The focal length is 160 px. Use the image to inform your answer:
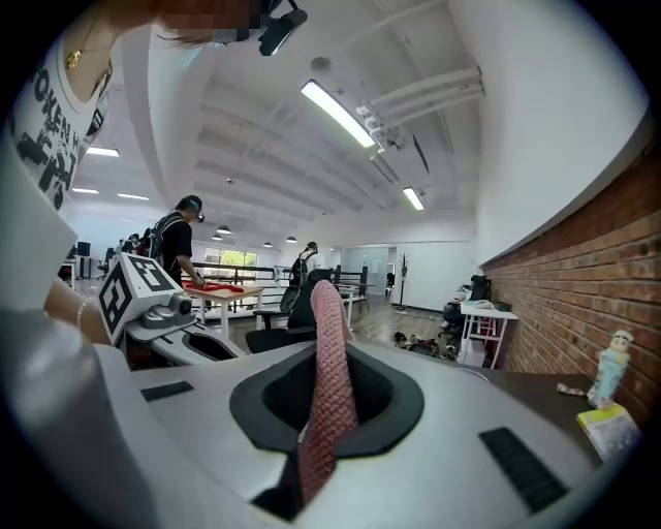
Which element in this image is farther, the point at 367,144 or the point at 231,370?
the point at 367,144

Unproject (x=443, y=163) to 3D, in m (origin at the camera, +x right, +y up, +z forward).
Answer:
(2.306, 2.041, 2.471)

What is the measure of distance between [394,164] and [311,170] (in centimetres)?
205.8

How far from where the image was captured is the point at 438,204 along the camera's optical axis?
13.904ft

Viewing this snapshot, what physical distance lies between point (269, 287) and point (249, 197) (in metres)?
3.384

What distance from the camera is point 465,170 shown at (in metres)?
2.445

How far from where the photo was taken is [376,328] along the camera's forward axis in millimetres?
3185

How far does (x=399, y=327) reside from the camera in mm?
3247

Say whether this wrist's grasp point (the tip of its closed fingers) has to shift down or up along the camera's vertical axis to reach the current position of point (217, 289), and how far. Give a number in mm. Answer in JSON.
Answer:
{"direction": "down", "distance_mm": 268}

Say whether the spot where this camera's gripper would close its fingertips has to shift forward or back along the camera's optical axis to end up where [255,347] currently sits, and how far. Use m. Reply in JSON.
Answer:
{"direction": "forward", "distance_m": 0.939}

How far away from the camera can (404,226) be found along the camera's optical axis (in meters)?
5.299

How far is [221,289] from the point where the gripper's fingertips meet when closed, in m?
2.010

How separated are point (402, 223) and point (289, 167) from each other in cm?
421.4

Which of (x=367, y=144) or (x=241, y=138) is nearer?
(x=367, y=144)

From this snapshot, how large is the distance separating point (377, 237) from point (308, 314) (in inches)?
199.90

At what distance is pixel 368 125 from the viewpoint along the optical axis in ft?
5.115

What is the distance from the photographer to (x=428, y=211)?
4.734 m

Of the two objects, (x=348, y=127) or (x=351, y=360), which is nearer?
(x=351, y=360)

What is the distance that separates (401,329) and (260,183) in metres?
5.193

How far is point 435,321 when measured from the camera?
3522 millimetres

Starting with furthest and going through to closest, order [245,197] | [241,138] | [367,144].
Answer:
[245,197] > [241,138] > [367,144]

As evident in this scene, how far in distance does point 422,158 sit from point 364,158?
1.313 meters

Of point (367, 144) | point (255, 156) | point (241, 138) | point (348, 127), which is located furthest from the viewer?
point (255, 156)

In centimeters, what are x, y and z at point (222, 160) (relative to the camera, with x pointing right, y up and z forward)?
(-254.2, 237.9, 279.2)

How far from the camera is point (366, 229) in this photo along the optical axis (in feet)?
19.837

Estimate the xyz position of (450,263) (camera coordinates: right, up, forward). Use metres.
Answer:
(3.711, -0.041, 4.153)

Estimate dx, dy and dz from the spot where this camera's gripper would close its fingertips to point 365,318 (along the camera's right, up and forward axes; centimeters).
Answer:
(86.8, -139.5, 372.2)
